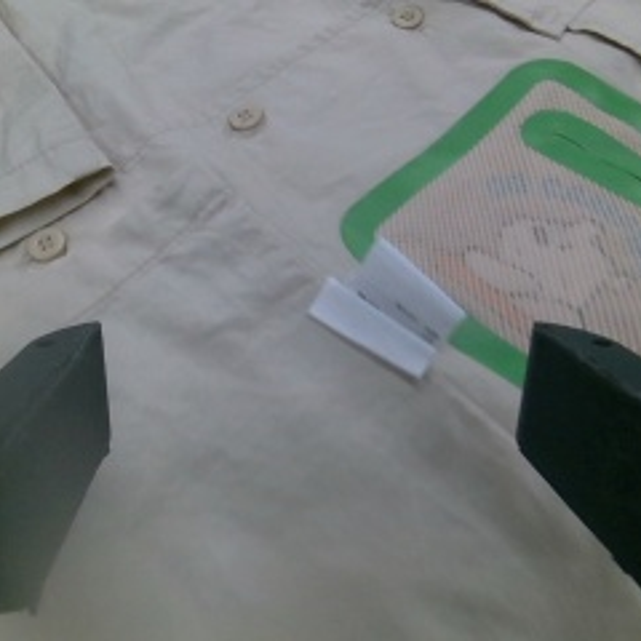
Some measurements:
If you cropped inward from the right edge of this photo, which would be cut off first, the button at column 46, row 247 or the small white tag at column 391, row 313?

the small white tag

Would moving the small white tag at column 391, row 313 a bit to the left, as the camera sees it, bring it sideways closer to the button at column 46, row 247?

yes

